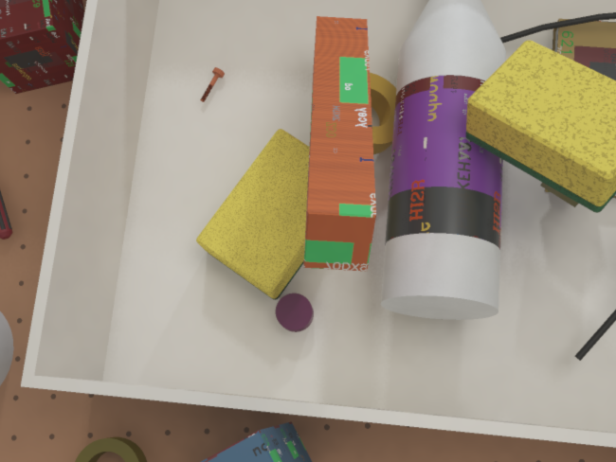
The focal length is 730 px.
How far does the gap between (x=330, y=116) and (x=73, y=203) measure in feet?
0.58

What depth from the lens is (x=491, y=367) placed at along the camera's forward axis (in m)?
0.53

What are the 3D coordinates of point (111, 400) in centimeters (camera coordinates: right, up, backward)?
(-14.7, -12.7, -54.6)

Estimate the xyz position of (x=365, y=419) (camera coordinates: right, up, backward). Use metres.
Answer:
(0.032, -0.107, -0.413)

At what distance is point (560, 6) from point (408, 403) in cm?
33.4

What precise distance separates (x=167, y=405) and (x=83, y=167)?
18.7 cm

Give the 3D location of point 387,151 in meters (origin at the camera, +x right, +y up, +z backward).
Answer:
(0.061, 0.061, -0.571)

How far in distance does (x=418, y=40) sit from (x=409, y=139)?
74 millimetres

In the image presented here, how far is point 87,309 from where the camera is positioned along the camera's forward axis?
1.666ft

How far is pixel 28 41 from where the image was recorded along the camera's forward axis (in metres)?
0.54

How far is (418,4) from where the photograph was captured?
597 millimetres

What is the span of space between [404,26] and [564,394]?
0.31m

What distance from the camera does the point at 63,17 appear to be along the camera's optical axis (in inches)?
21.89

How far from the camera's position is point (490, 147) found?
1.517 feet

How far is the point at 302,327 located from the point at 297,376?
0.126 ft

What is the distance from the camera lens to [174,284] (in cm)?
55.9

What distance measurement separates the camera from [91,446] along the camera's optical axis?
0.52 m

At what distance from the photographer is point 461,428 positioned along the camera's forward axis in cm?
40.8
